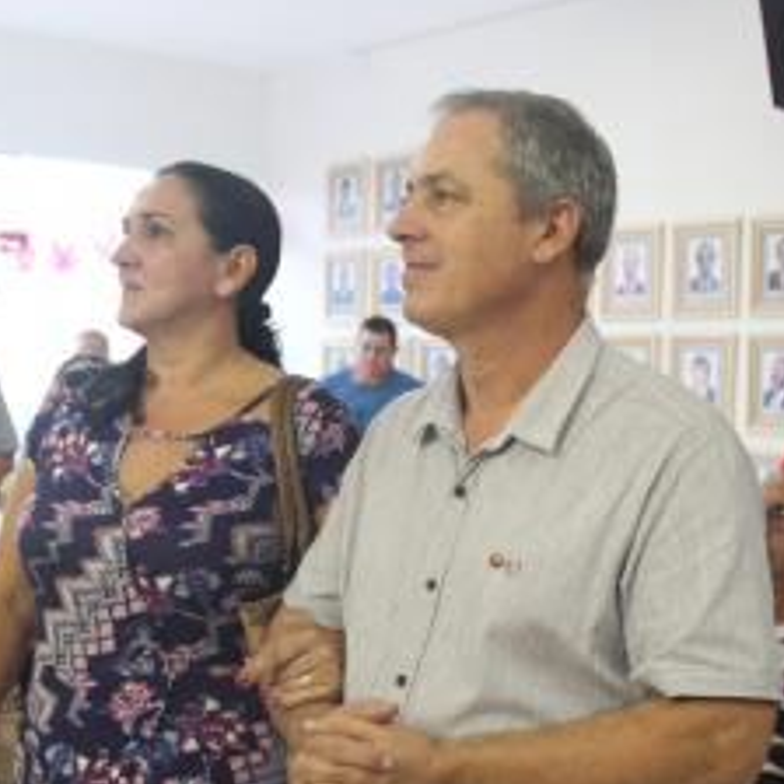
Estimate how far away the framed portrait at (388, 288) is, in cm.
744.9
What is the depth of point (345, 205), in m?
7.609
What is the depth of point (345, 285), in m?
7.672
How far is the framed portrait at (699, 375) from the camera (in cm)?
597.3
